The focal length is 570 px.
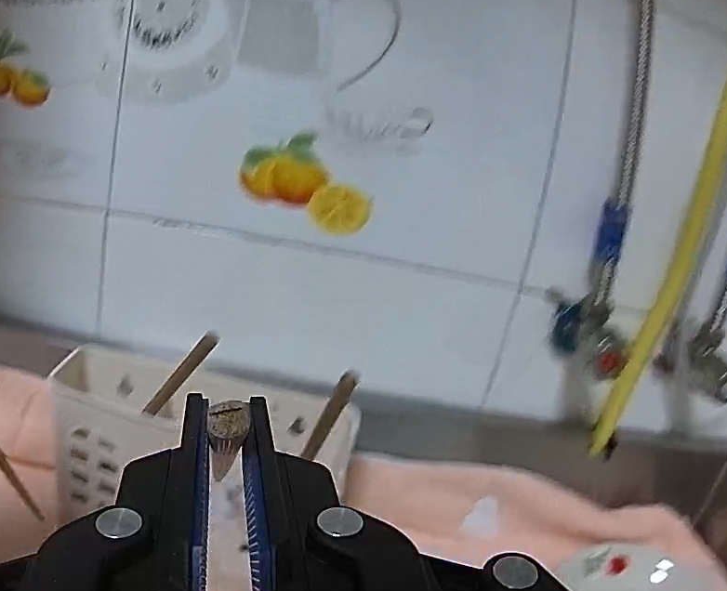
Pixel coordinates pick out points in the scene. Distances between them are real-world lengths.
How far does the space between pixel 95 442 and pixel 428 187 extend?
0.959 ft

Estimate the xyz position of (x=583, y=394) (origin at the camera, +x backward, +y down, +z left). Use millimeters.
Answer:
(-486, 88, -202)

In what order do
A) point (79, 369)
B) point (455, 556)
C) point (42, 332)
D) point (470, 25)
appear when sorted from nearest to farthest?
point (79, 369)
point (470, 25)
point (42, 332)
point (455, 556)

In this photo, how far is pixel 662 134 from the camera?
16.33 inches

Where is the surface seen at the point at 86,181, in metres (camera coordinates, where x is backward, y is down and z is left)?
(-0.400, -0.089, 0.211)

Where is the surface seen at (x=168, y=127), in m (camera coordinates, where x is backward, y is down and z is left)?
(-0.392, -0.125, 0.140)

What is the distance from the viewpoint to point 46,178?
0.396 m

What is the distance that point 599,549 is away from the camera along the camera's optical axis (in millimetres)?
451

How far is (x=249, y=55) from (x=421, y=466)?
1.136 feet

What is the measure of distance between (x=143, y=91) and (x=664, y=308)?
17.79 inches

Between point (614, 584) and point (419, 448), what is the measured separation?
0.753 feet

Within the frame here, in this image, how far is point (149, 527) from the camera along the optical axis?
0.238 ft

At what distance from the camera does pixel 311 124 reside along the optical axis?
0.400 metres

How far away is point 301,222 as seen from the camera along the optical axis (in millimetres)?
423

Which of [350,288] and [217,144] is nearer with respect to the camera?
[217,144]

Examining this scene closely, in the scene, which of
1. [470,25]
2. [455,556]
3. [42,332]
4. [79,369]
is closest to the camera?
[79,369]

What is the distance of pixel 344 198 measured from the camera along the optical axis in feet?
1.372

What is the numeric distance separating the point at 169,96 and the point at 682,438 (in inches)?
22.13

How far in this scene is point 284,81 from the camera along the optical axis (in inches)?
15.28

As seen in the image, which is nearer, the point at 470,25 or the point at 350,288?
the point at 470,25

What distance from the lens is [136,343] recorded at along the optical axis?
446 millimetres

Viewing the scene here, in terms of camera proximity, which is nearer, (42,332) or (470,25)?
(470,25)

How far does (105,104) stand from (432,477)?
0.395 metres
